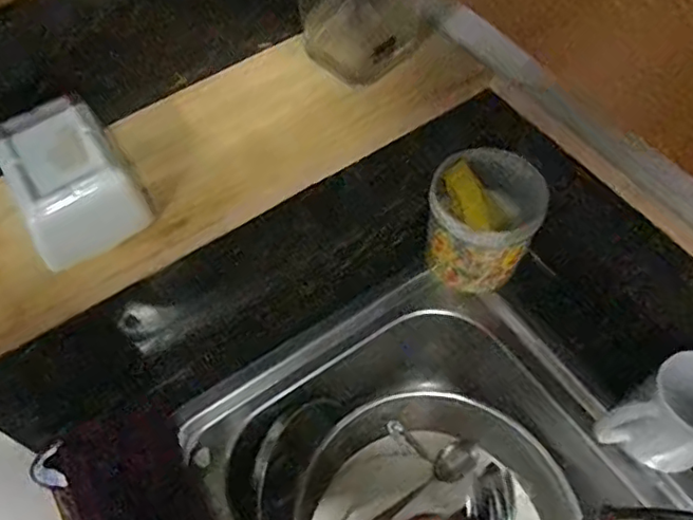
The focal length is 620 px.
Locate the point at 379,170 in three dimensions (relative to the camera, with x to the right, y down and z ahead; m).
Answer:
(0.035, -0.095, 0.662)

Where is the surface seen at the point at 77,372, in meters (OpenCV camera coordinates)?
(-0.269, 0.113, 0.607)

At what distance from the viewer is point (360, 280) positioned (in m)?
0.728

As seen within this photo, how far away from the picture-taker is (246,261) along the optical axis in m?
0.656

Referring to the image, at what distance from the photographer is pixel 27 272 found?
326 millimetres

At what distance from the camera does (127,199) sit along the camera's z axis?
32.3 cm

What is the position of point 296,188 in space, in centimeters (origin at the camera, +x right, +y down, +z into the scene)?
(-3.0, -4.3, 36.9)

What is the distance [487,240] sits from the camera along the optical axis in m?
0.623

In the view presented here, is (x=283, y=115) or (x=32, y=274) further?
(x=283, y=115)

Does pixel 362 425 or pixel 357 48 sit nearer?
pixel 357 48

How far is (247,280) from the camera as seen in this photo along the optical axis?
0.666m

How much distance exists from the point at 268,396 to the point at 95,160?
416 millimetres

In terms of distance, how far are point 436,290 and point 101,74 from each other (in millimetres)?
465

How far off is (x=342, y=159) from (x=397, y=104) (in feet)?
0.168

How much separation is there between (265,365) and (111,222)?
37.8 cm

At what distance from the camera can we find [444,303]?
719mm

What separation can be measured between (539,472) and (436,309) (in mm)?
220

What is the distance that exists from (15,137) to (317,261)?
15.92 inches

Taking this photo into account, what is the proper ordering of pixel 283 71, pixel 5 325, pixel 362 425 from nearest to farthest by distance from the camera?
1. pixel 5 325
2. pixel 283 71
3. pixel 362 425

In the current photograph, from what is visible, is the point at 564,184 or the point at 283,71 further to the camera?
the point at 564,184

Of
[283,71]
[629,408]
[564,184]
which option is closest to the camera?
[283,71]

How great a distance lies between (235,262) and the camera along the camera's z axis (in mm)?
650

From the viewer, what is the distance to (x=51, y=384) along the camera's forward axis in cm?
59.6
